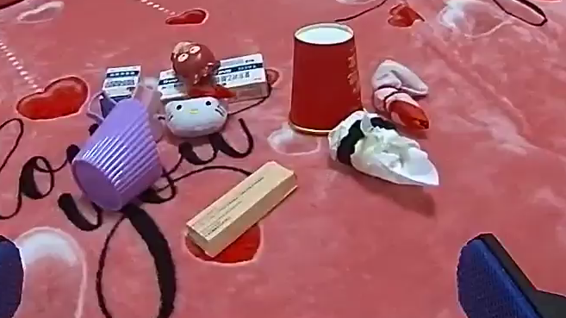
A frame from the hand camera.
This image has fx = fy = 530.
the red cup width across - 0.057m
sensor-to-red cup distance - 0.440m
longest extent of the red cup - 0.096m
